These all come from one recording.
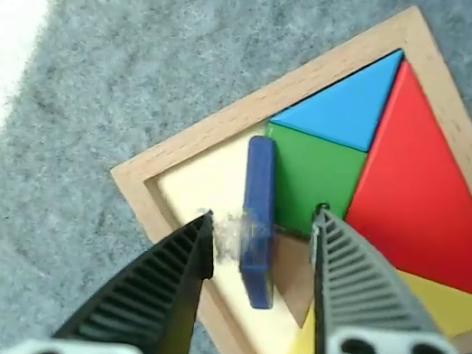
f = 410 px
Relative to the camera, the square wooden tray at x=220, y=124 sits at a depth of 14.3 centimetres.
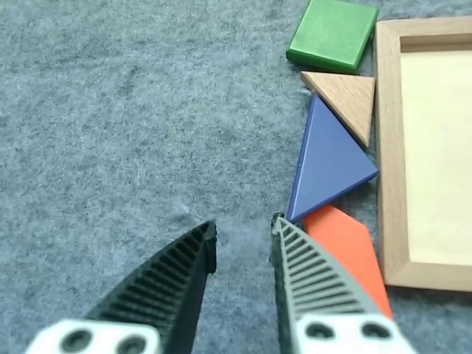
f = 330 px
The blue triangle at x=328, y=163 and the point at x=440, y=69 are 7.1 centimetres apart.
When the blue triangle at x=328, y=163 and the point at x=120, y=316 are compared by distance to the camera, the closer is the point at x=120, y=316.
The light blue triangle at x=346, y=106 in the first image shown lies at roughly 13.4 centimetres from the camera.
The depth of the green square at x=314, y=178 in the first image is 14.2 centimetres.
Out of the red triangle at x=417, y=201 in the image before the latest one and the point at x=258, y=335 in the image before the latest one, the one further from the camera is the point at x=258, y=335 in the image before the latest one.
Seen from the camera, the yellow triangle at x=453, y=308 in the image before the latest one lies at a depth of 14.7 centimetres.
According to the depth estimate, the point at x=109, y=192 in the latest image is 17.4 centimetres from the camera.
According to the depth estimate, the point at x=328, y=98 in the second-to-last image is 13.4 centimetres from the camera.
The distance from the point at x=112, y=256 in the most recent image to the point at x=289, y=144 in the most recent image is 10.3 centimetres.
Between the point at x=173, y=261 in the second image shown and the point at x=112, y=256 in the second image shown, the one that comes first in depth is the point at x=173, y=261 in the second image shown.
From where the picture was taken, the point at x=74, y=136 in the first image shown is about 16.1 centimetres away.
